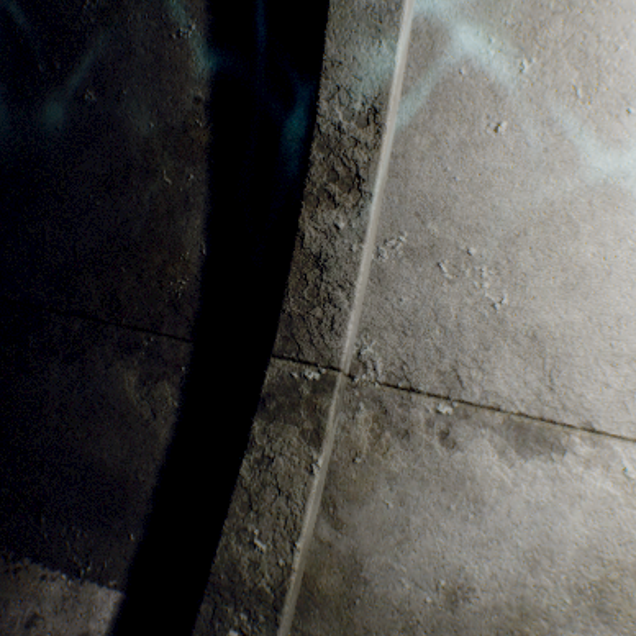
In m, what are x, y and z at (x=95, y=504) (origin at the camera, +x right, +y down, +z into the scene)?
(-0.83, 0.69, 1.98)

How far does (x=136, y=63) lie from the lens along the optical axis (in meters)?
2.10

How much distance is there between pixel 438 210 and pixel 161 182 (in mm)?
1151

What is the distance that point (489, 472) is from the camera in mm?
1875

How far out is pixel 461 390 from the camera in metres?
1.95

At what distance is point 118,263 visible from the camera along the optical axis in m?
2.22

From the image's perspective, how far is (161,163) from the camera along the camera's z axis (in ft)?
7.13

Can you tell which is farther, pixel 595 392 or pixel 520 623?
pixel 595 392

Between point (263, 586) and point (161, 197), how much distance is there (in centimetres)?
152

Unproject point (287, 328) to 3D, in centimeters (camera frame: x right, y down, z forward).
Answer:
(-11, 3, 186)

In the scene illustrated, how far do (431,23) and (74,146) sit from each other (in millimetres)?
1567

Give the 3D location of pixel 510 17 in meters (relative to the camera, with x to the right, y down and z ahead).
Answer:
(0.65, -1.03, 1.75)

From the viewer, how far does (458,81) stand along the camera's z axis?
1858 millimetres

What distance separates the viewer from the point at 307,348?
72.3 inches

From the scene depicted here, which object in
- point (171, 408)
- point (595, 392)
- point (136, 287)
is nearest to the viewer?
point (595, 392)

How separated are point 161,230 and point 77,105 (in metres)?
0.67

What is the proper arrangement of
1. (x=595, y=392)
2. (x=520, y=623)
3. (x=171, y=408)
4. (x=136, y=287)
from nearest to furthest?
(x=520, y=623) → (x=595, y=392) → (x=171, y=408) → (x=136, y=287)

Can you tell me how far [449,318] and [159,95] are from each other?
1486 mm

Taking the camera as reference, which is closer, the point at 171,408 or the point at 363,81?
the point at 363,81

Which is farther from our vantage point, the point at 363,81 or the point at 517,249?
the point at 517,249

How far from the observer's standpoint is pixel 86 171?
7.37ft

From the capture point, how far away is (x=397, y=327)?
6.60 ft

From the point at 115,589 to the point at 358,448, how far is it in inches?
38.5
